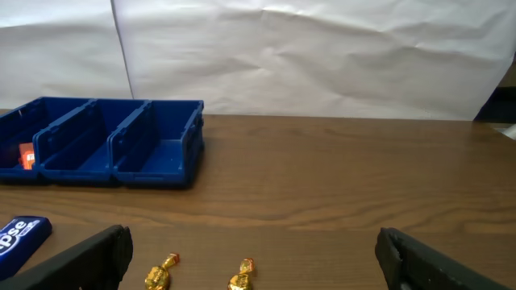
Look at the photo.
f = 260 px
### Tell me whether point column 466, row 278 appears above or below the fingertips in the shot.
below

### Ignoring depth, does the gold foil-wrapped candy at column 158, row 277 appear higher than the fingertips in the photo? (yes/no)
no

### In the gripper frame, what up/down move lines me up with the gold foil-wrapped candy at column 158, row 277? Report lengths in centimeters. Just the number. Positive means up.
-15.8

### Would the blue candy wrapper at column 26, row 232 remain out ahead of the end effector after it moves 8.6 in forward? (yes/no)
no

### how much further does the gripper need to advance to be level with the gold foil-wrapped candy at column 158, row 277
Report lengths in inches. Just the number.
3.5

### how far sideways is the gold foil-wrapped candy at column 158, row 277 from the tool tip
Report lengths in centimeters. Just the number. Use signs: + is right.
-9.7

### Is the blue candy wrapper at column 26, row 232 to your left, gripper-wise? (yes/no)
yes

